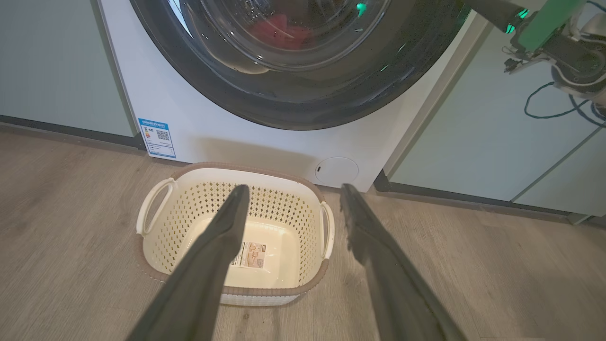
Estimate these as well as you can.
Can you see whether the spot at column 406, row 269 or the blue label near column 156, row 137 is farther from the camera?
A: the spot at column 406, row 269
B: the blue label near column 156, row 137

B

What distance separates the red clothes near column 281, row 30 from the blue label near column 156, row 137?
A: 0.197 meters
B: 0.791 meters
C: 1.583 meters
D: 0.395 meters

D

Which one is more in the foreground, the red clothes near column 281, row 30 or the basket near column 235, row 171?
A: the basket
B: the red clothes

B

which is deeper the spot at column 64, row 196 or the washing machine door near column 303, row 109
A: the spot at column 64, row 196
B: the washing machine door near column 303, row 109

A

